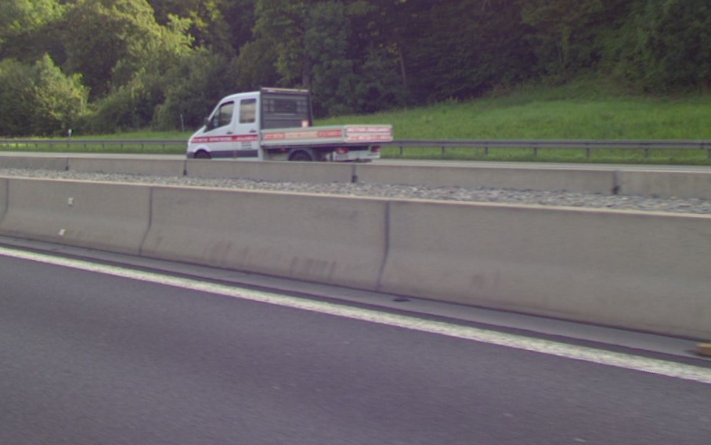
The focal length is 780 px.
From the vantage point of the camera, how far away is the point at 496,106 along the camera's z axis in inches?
1873

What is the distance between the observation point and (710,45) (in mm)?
37975

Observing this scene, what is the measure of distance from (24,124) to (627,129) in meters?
55.1

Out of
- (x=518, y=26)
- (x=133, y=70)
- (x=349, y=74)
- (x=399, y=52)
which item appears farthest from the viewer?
(x=133, y=70)

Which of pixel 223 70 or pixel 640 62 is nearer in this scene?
pixel 640 62

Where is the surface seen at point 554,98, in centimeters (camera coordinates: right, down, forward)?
(1176, -726, 4734)

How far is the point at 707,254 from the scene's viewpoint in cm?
588

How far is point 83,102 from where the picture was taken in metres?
67.2

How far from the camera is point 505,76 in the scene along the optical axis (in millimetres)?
52351

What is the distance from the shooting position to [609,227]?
6257mm

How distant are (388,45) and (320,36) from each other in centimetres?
1131

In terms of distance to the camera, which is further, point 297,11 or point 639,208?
point 297,11

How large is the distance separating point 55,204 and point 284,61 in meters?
45.7

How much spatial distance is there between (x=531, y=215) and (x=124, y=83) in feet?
239

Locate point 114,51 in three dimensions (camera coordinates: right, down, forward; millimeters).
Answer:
(-24345, -16722, 75902)

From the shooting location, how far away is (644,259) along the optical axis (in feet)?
20.1

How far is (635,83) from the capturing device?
45129mm

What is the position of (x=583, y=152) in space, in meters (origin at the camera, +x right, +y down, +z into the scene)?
(9.07, -2.80, 32.16)

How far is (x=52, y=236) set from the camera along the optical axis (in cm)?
1056

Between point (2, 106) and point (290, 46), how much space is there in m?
31.5

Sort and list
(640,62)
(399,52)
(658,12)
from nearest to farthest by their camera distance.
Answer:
(658,12) → (640,62) → (399,52)

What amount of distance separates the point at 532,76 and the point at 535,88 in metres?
2.43
